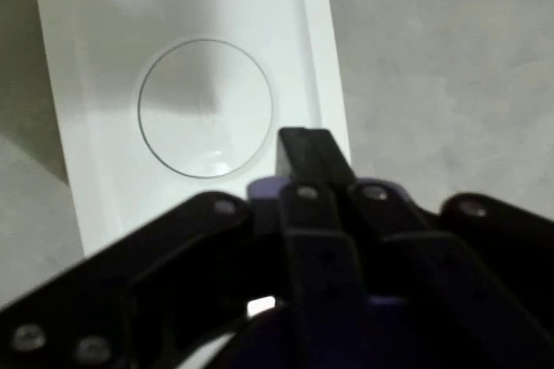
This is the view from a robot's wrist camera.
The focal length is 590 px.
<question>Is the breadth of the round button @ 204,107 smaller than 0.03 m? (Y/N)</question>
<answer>N</answer>
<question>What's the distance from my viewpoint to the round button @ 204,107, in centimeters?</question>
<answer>21.2 cm</answer>
